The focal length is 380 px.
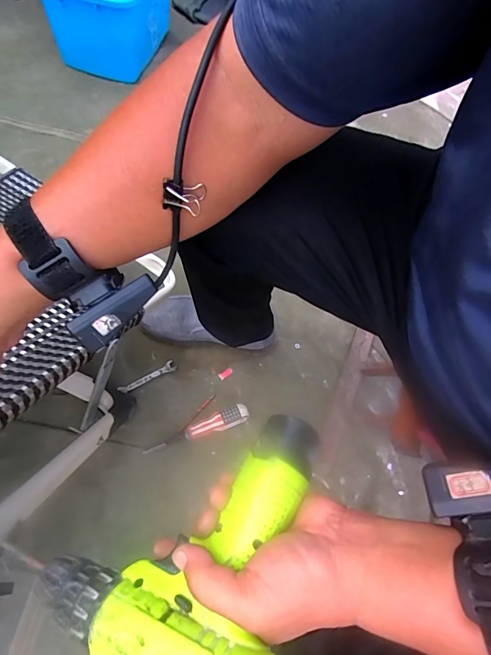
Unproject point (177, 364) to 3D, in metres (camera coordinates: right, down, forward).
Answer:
(-0.128, 0.069, 0.722)

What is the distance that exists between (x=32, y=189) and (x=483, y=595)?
81.4 centimetres

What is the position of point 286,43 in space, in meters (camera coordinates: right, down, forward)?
(0.021, -0.144, 0.194)

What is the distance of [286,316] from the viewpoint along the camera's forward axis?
2.600 ft

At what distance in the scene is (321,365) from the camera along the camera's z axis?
77.8cm

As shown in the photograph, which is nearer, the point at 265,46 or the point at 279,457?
the point at 265,46

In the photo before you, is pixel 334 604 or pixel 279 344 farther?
pixel 279 344

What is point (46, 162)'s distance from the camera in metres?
0.884

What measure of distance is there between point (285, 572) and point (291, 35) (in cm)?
29.2

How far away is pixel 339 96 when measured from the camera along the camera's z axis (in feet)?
0.714

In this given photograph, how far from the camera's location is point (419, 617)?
0.214m

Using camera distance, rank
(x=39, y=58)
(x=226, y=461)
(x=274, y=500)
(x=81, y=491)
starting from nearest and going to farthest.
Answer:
(x=274, y=500)
(x=81, y=491)
(x=226, y=461)
(x=39, y=58)

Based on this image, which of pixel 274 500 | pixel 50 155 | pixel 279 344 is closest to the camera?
pixel 274 500

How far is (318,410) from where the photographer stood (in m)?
0.737

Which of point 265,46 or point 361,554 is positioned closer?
point 265,46

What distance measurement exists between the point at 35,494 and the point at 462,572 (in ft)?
1.295

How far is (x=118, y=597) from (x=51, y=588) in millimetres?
57

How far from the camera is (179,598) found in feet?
0.807

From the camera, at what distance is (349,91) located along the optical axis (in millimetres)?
215

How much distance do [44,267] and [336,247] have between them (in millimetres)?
233

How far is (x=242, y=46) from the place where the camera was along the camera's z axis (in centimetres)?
21.1

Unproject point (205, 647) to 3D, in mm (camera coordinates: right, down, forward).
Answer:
(-23, 185, 221)

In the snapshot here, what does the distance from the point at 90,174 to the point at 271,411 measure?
1.885 ft
